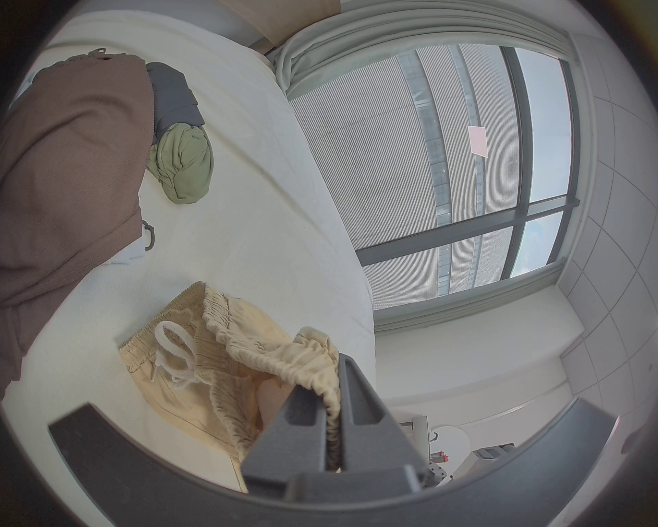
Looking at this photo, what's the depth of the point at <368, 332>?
1157 millimeters
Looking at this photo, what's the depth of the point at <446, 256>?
1421 millimeters
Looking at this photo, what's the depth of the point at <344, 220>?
1362 millimeters
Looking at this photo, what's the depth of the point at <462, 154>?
921 millimeters
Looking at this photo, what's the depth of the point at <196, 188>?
207 millimeters
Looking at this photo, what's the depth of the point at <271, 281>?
369 millimeters
